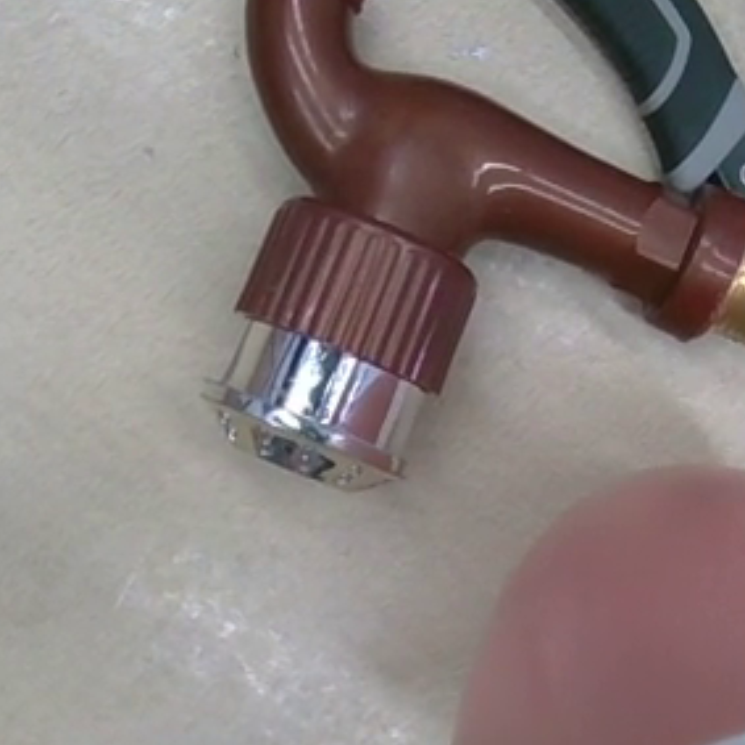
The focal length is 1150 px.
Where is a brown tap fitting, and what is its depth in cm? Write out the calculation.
Position in the image: (433, 172)
Edges: (313, 474), (526, 123)
Apparent span = √((526 − 313)² + (474 − 123)²) = 411 px
Physical span ≈ 6.9 cm
Distance from the camera = focal length × physical span ÷ apparent span = 1150 × 6.9 ÷ 411 = 19.3 cm
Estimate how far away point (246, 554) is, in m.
0.227
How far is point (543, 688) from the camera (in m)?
0.125
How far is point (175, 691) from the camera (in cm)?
23.3
